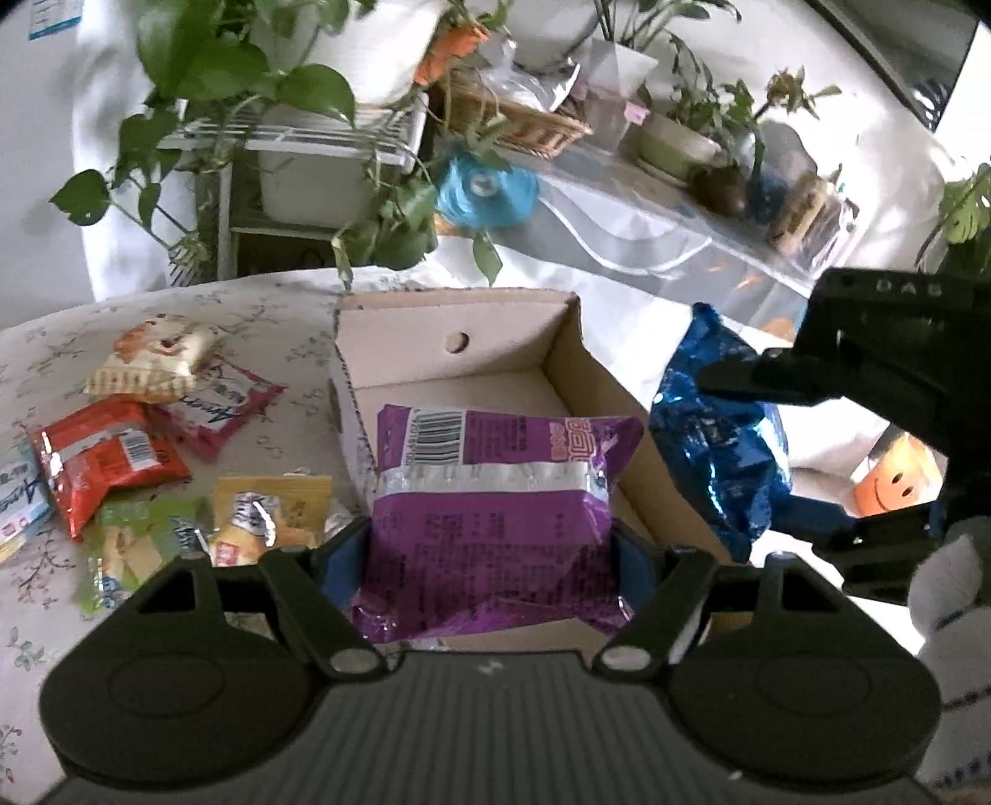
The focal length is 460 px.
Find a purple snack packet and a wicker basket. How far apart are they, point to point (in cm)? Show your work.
Purple snack packet: at (490, 515), depth ≈ 12.6 cm
Wicker basket: at (545, 135), depth ≈ 46.2 cm
Offset across the image ≈ 35.9 cm
Depth offset = 46.2 − 12.6 = 33.6 cm
Distance = √(offset across the image² + depth offset²) = √(35.9² + 33.6²) = 49.2 cm
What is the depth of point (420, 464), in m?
0.136
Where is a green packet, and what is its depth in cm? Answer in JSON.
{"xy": [132, 537], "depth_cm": 19.3}
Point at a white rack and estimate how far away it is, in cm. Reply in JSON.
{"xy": [387, 135], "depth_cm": 34.9}
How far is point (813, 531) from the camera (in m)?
0.143
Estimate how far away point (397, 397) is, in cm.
33.0
